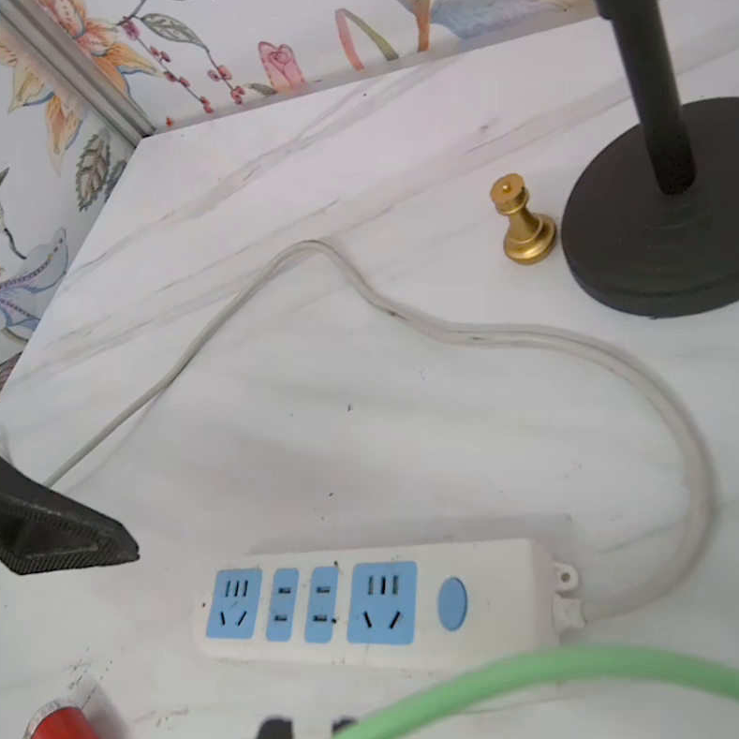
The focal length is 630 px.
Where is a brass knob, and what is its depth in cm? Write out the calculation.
Position in the image: (533, 228)
Endpoints: (514, 174), (536, 262)
Size in the image = √((536 − 514)² + (262 − 174)²) = 91 px
Physical size ≈ 4.8 cm
Depth = focal length × physical size ÷ size in the image = 630 × 4.8 ÷ 91 = 33.2 cm
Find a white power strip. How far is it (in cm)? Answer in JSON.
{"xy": [439, 606], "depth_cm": 26.5}
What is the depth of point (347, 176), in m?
0.487
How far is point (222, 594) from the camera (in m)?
0.340
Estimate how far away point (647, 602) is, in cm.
24.7
